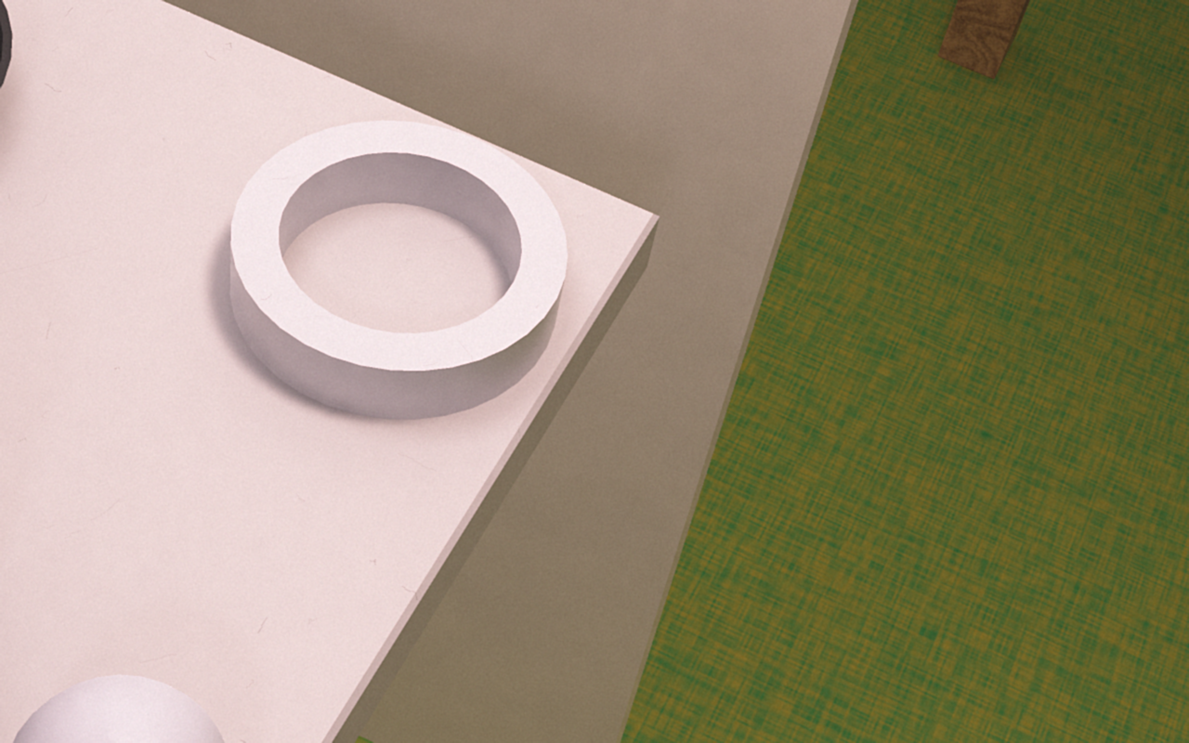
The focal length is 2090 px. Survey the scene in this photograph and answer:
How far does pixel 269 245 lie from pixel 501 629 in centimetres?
71.4

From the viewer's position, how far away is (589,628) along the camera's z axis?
1.281 metres

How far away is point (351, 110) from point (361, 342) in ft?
0.410

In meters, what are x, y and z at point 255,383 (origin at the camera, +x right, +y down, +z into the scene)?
(-0.104, 0.004, 0.638)

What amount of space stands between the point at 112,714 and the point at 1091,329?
1.480 m

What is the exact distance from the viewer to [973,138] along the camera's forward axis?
1.998 meters

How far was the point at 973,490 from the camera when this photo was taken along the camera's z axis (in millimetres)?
1728

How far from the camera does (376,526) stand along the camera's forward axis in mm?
612

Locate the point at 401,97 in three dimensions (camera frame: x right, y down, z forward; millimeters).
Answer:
(-95, -135, 1026)

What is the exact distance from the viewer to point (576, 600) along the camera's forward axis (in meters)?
1.266

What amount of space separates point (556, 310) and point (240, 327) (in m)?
0.099

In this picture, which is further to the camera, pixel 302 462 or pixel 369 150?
pixel 369 150

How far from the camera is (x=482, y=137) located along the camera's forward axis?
1.021 meters

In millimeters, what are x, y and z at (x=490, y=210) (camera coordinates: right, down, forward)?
(-34, -52, 677)

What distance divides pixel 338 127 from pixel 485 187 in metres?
0.052

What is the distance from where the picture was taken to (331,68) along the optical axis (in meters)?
1.033

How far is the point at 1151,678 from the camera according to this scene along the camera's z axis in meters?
1.637

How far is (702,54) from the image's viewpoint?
92.5cm

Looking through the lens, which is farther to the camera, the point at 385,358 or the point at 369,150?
the point at 369,150

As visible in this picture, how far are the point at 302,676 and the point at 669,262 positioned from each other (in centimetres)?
48.5

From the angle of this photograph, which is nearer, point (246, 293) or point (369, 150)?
point (246, 293)
